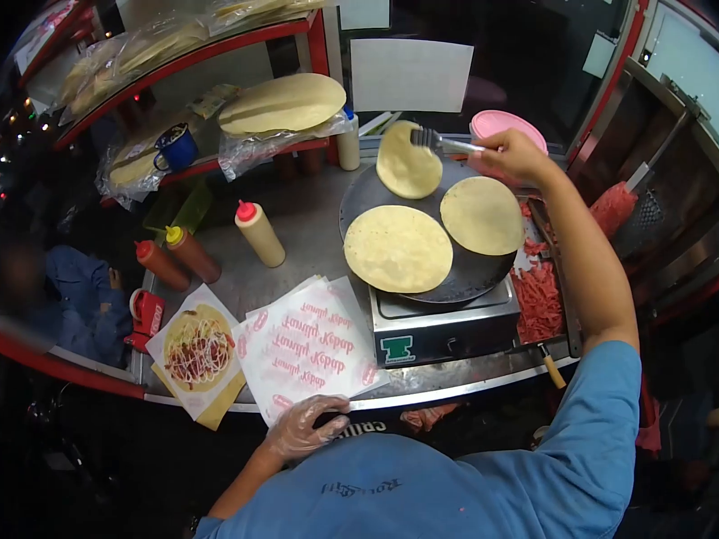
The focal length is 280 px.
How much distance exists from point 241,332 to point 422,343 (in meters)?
0.39

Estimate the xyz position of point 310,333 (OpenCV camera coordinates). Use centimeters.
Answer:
(-10.3, 13.4, 56.3)

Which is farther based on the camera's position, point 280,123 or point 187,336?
point 187,336

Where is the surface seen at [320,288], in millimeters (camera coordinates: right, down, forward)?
(-86, 42, 605)

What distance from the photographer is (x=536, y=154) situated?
1.026 ft

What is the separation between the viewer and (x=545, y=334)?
18.63 inches

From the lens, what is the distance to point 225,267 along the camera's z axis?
0.66 metres

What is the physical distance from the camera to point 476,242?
463 mm

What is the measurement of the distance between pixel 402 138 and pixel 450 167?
13.4cm

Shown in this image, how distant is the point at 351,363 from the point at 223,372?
28.8 centimetres

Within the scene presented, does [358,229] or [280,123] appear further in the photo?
[358,229]

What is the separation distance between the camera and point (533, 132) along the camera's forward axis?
1.873 feet

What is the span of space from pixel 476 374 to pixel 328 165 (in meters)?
0.67

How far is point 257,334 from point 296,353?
98mm

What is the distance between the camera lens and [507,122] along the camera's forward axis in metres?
0.60

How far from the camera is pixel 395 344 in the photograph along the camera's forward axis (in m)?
0.46

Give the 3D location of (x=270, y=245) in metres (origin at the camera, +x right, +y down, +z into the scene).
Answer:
(-0.189, -0.050, 0.566)

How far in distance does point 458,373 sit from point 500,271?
0.23 meters

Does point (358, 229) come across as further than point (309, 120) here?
Yes

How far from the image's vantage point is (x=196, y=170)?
0.46 m

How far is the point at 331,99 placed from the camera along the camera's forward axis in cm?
43.0
